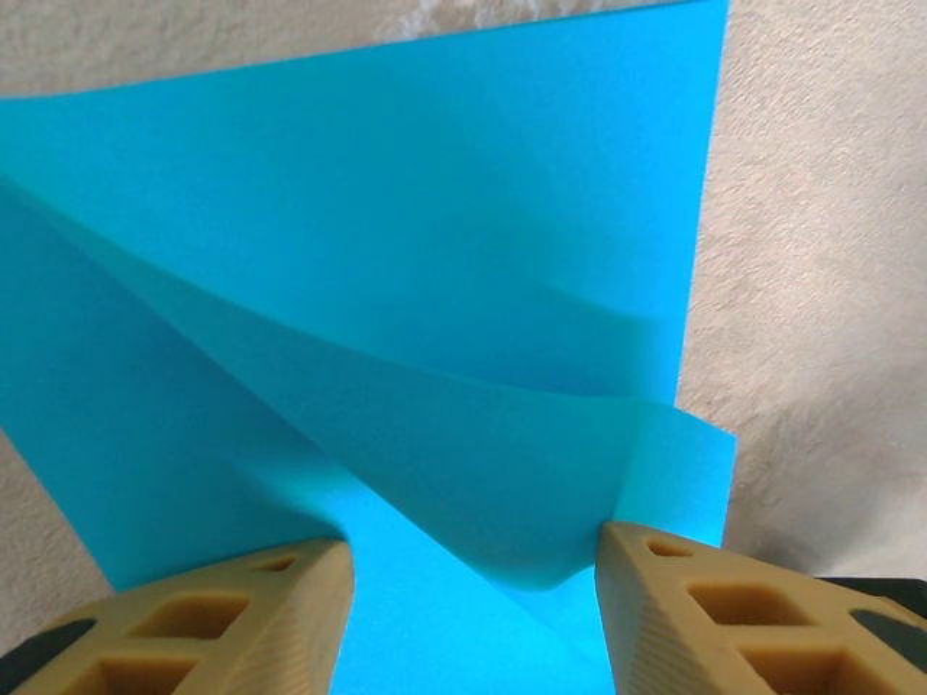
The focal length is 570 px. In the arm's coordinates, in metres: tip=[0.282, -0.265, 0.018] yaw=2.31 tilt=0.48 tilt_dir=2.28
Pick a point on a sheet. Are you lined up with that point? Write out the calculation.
Sheet: pixel (390, 291)
Going straight down, the gripper lands at: (457, 541)
Gap right in the picture: about -0.008 m
Gap up in the picture: about 0.046 m
Picture right, in the arm's axes = (cos(yaw), sin(yaw)) = (cos(2.31), sin(2.31)) = (-0.674, 0.739)
Picture up, in the arm's axes = (-sin(yaw), cos(yaw)) = (-0.739, -0.674)
Move = gap right * picture right + gap up * picture up = -0.008 * (-0.674, 0.739) + 0.046 * (-0.739, -0.674) = (-0.029, -0.037) m
New position = tip + move = (0.282, -0.265) + (-0.029, -0.037) = (0.253, -0.302) m
Length of the move = sqrt((-0.029)^2 + (-0.037)^2) = 0.047 m
Lined up (within 0.02 m)? 0.047 >= 0.02, so no
